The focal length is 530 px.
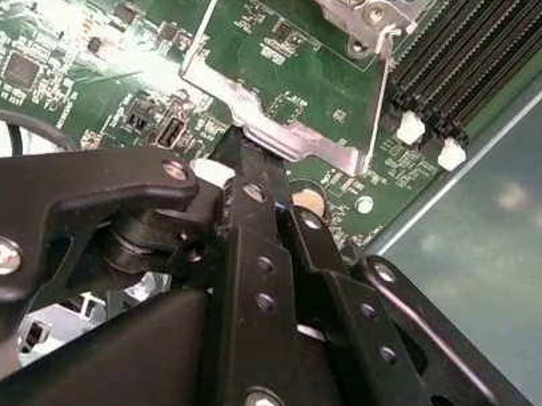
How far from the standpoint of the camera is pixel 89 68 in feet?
0.616

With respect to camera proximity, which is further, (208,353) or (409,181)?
(409,181)

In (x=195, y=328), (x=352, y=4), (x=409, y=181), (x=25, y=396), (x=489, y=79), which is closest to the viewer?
(x=25, y=396)

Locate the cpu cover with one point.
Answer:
(301, 131)

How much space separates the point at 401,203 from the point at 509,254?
0.181 feet

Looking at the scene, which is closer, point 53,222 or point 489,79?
point 53,222

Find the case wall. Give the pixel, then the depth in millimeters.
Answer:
[534,205], 184 millimeters

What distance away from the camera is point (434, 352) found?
10.9cm

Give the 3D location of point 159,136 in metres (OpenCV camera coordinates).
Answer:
(-0.041, -0.024, 0.191)

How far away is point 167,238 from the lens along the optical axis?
11.2cm

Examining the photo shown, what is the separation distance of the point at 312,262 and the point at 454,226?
0.380 feet

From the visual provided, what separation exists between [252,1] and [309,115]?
49 mm

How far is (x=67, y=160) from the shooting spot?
0.309ft

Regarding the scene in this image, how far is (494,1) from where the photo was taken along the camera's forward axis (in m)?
0.185

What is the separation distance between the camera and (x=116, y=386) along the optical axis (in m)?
0.062

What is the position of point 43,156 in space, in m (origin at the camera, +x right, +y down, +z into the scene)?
(-0.041, -0.008, 0.091)

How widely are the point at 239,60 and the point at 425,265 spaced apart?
0.351 ft

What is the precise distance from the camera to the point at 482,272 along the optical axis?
19.3 cm

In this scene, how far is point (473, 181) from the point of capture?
21.3 cm
